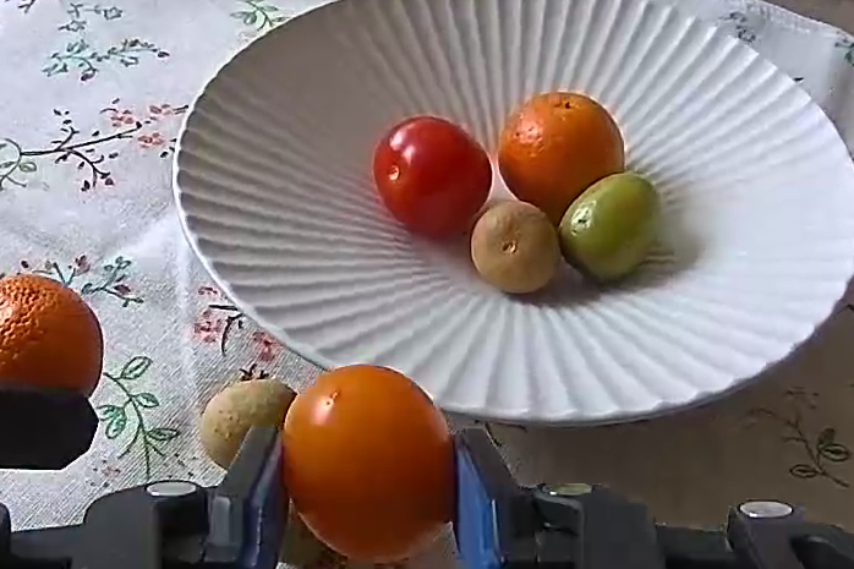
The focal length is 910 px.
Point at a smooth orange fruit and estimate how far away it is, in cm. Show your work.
Position in the image: (363, 447)
Opposite edges: (368, 366), (368, 561)
Span in pixels = 561 - 366 = 195 px
Actual span ≈ 3.1 cm
Depth = focal length * actual span / span in pixels = 910 * 3.1 / 195 = 14.5 cm
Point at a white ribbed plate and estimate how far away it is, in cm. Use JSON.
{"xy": [289, 226], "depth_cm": 26.7}
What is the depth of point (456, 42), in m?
0.34
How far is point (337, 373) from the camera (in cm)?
14.2
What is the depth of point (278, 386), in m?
0.23
